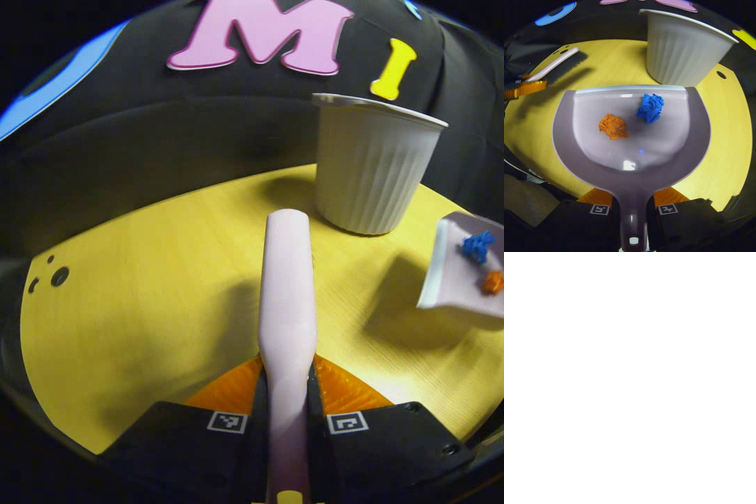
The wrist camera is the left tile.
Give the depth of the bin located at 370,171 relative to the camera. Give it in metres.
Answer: 0.234 metres.
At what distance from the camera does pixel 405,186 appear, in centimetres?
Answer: 23.6 centimetres.
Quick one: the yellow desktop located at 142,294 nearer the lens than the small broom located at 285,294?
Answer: No.
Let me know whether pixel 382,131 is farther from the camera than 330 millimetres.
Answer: No.
